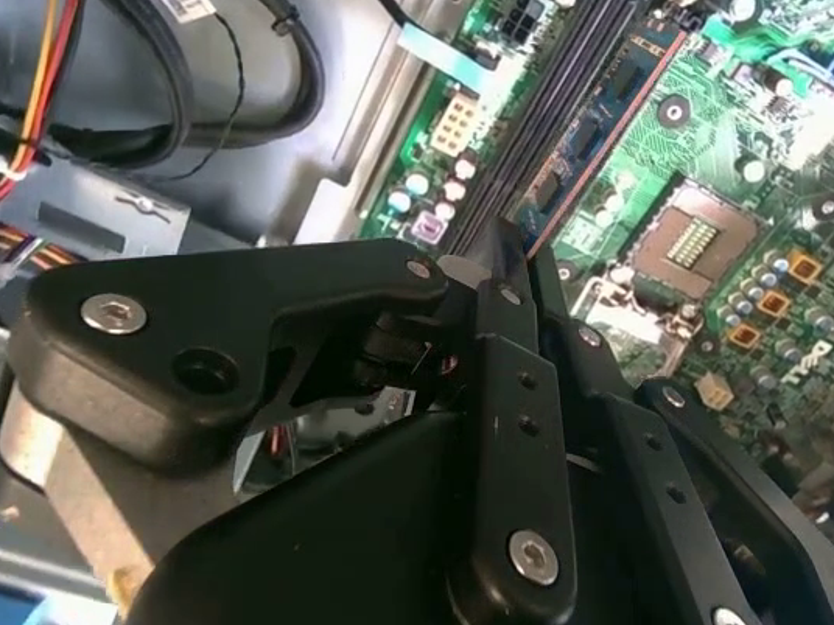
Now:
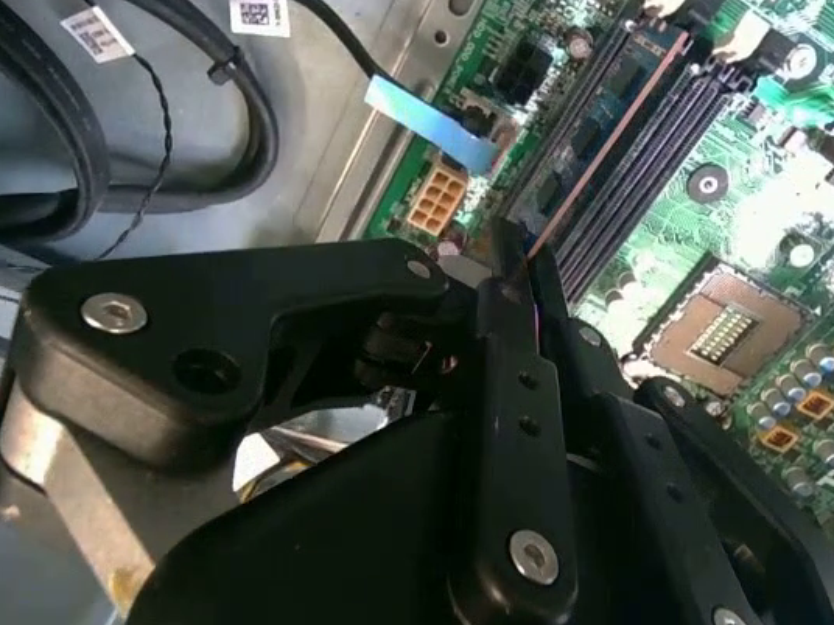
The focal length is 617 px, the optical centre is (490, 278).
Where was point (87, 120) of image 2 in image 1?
[182, 66]
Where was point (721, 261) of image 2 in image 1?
[687, 178]
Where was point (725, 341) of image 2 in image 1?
[695, 249]
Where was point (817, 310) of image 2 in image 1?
[770, 220]
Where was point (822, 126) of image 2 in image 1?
[761, 59]
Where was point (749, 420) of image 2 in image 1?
[719, 323]
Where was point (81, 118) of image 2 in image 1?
[178, 65]
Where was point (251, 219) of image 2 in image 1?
[300, 154]
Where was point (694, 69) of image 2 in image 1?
[657, 14]
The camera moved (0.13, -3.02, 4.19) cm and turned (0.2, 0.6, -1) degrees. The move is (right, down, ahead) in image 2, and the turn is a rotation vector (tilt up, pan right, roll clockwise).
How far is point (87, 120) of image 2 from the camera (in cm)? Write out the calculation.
In image 1: (182, 66)
Lens distortion: small
Without the rotation = (182, 66) rotated by (-0.2, -0.6, 1) degrees = (178, 62)
Parallax in x = 178 − 87 = 91 px
Pixels from centre = 178 − 490 = -312 px
Depth = (focal length × move right − pixels from centre × move ahead) ÷ parallax = (617 × 0.13 − (-312) × 4.19) ÷ 91 = (80.21 − (-1307.28)) ÷ 91 = 1387.49 ÷ 91 = 15.2 cm
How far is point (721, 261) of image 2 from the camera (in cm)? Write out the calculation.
In image 1: (687, 178)
Lens distortion: small
Without the rotation = (687, 178) rotated by (-0.2, -0.6, 1) degrees = (681, 184)
Parallax in y = 184 − 261 = -77 px
Pixels from centre = 184 − 278 = -94 px
Depth = (focal length × move down − pixels from centre × move ahead) ÷ parallax = (617 × (-3.02) − (-94) × 4.19) ÷ (-77) = (-1863.34 − (-393.86)) ÷ (-77) = -1469.48 ÷ (-77) = 19.1 cm
